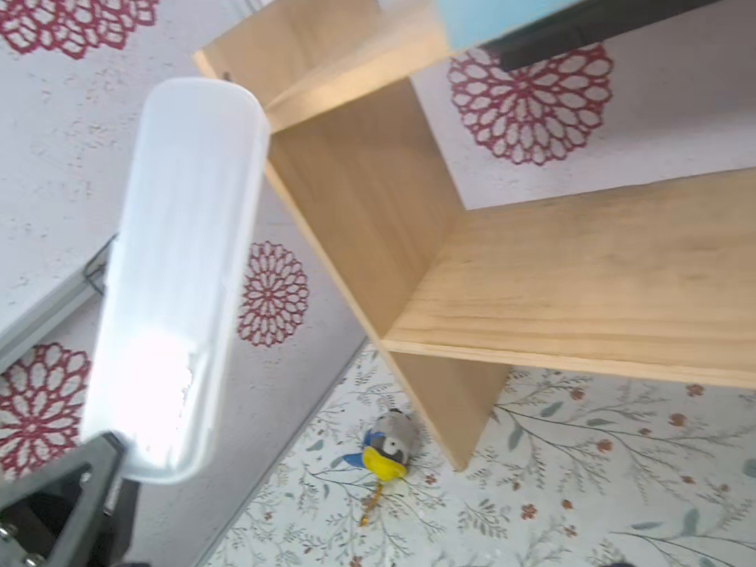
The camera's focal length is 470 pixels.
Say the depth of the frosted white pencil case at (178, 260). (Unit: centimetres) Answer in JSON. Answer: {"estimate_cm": 27.7}
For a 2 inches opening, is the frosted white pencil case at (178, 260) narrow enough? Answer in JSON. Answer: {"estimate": false}
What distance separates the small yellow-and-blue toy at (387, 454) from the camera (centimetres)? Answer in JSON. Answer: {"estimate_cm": 59.4}
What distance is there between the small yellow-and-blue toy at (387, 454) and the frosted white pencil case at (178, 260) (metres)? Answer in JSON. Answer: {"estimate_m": 0.392}
